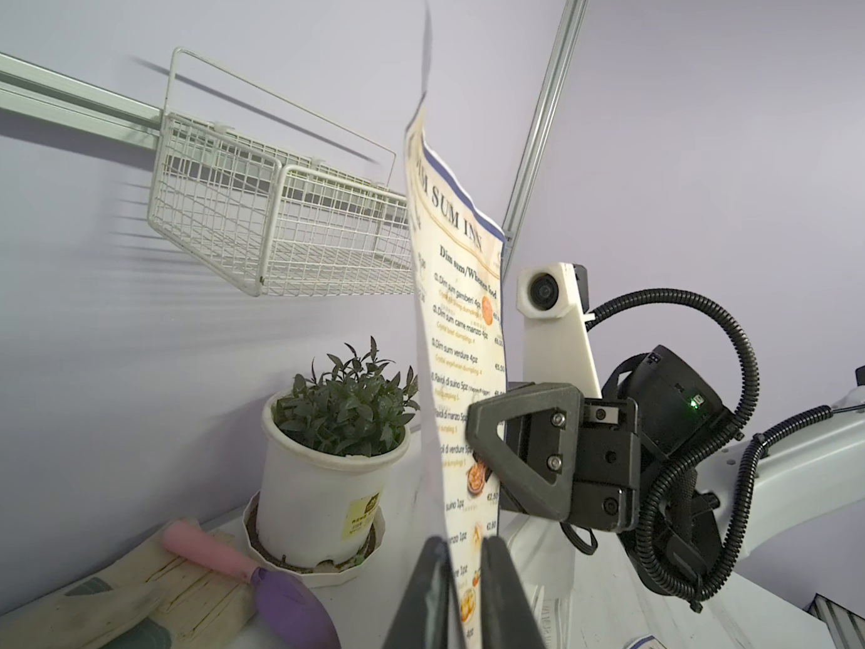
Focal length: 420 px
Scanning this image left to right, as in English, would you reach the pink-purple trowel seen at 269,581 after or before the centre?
before

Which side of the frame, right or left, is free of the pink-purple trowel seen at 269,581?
right

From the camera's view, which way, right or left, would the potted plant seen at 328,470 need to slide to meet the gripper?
right

